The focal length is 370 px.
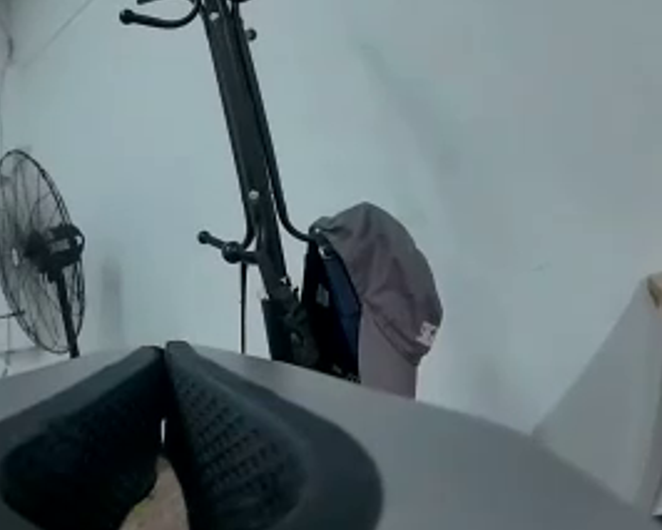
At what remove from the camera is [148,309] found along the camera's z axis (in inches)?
58.53

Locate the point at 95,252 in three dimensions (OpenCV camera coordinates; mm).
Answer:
(-1075, -13, 1553)

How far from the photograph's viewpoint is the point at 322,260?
1.729ft

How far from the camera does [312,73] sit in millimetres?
995

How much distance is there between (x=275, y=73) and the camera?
103.0 cm

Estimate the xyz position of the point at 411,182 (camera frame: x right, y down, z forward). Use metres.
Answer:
(0.207, -0.197, 0.994)

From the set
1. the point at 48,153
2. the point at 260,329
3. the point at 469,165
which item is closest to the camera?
the point at 469,165

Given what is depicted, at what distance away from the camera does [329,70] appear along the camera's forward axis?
97.9 centimetres

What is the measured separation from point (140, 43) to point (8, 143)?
4.024 ft

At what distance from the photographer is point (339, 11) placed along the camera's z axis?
0.918 m

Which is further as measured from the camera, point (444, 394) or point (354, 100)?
point (444, 394)

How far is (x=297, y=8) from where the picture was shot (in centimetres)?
94.8

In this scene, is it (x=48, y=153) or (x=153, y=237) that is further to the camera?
(x=48, y=153)

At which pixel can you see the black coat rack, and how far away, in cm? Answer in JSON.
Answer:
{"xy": [217, 43], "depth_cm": 44.1}

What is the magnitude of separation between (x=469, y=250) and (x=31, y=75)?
2257mm

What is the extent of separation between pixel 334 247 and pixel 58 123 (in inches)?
69.14

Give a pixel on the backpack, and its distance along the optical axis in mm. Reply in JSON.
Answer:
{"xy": [367, 297], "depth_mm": 522}

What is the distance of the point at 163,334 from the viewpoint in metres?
1.490

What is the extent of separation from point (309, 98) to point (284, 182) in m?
0.257
